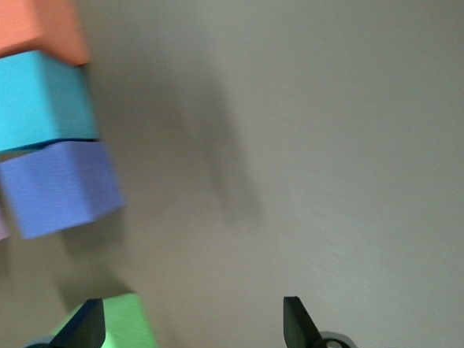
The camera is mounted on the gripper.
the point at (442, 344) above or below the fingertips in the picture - below
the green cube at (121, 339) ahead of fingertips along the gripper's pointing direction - 78 mm
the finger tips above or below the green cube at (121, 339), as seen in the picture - above
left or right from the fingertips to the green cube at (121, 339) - left
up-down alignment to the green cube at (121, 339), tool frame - down 73 mm
